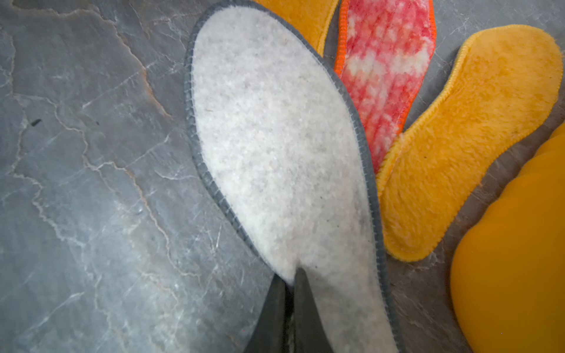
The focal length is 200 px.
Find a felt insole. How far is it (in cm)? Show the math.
Position in the image: (279, 143)
Endpoints: (215, 199), (370, 163)
Size in pixels = √((370 − 215)² + (199 − 163)²) = 159 px
Real size ≈ 7.9 cm
Depth = focal length × real size / size in pixels = 200 × 7.9 / 159 = 9.9 cm
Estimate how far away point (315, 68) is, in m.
0.110
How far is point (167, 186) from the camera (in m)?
0.102
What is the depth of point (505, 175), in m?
0.138
